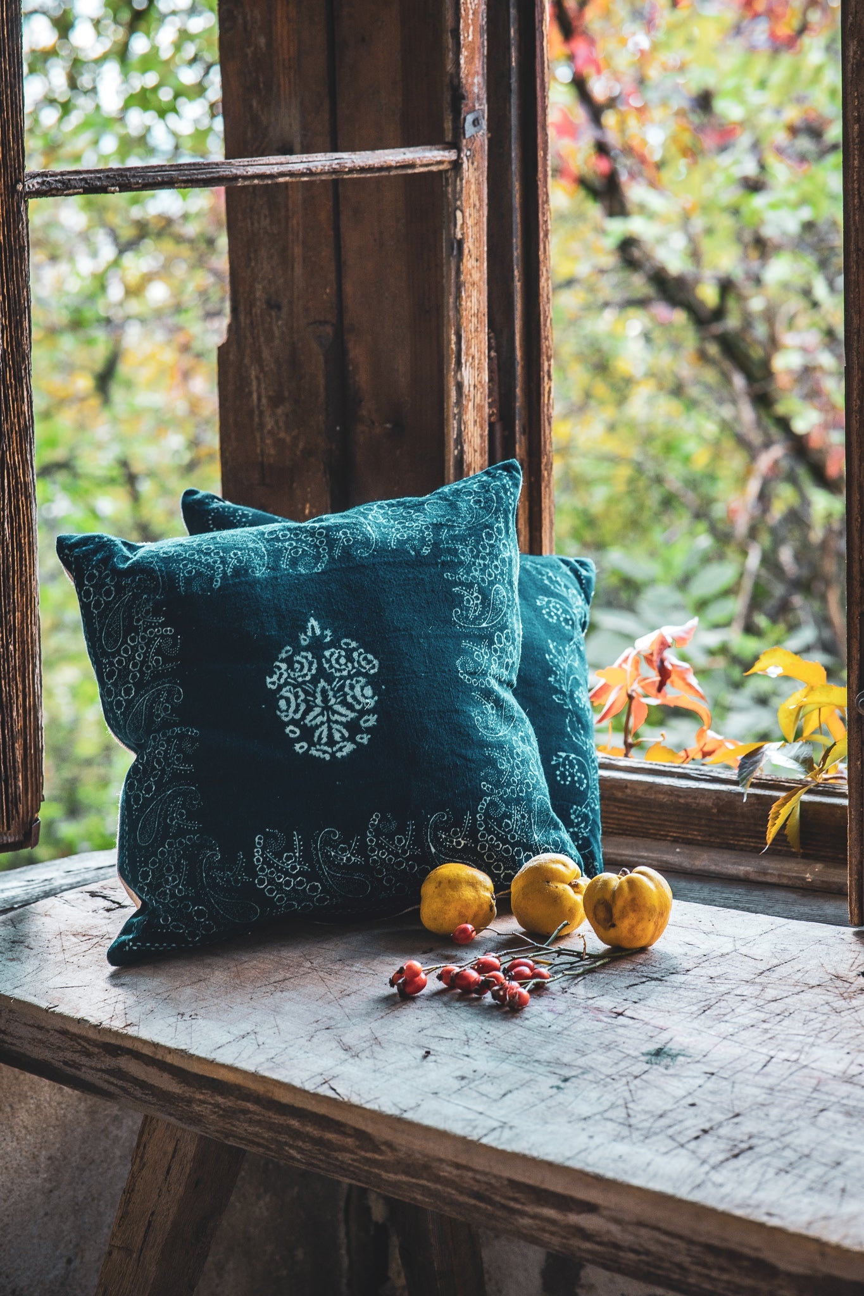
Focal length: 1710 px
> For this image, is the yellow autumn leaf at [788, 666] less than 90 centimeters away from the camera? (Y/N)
N
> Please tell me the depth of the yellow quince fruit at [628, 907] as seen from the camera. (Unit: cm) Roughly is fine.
~138 centimeters
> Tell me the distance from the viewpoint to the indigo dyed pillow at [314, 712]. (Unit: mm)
~1417 millimeters
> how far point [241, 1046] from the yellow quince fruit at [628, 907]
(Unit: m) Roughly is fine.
~0.33 meters
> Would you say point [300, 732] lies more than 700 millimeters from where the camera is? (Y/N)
Y
